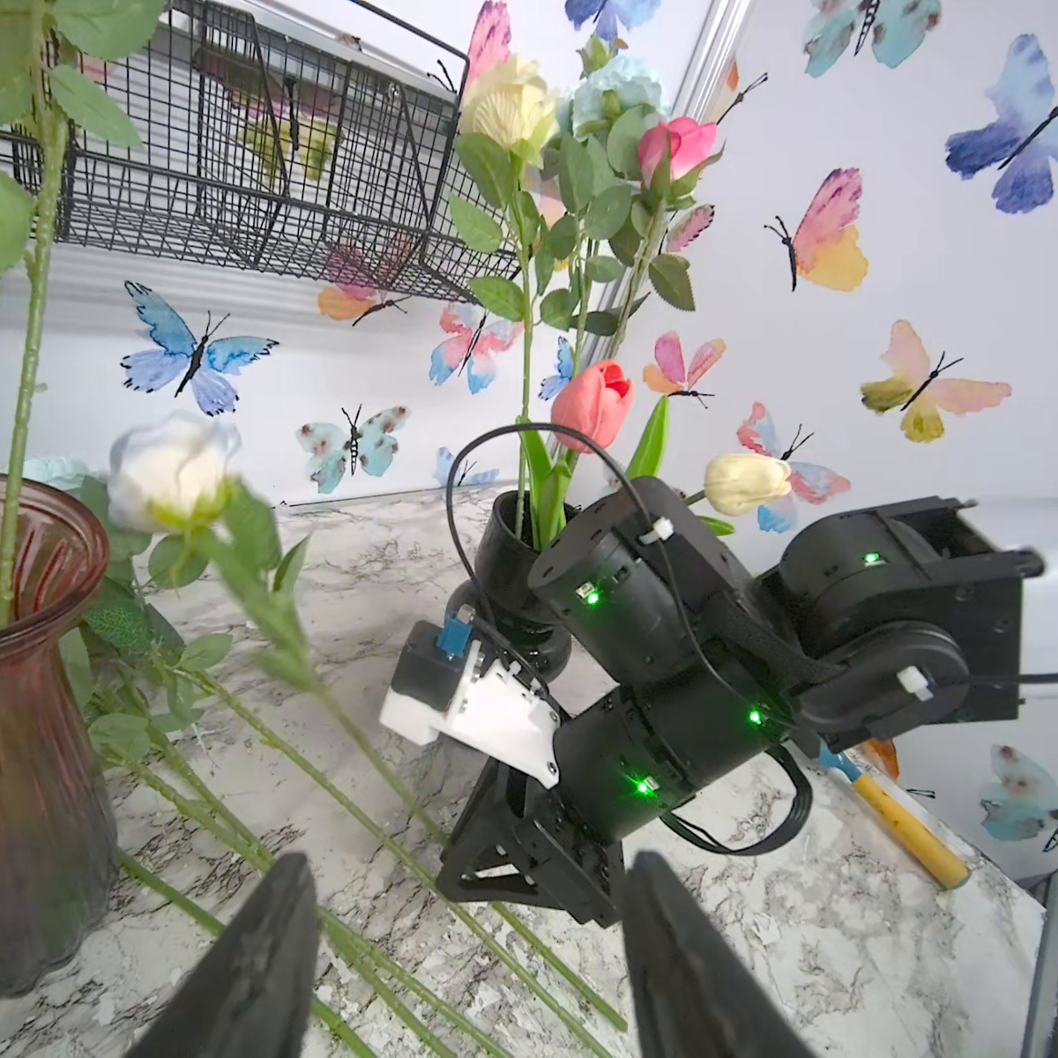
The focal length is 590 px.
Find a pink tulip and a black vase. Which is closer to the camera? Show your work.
Pink tulip: pixel (595, 402), depth ≈ 27.7 cm
Black vase: pixel (495, 570), depth ≈ 41.3 cm
Comparison: 27.7 < 41.3
Answer: pink tulip
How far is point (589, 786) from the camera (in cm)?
26.3
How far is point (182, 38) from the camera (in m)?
0.406
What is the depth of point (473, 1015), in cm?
33.4
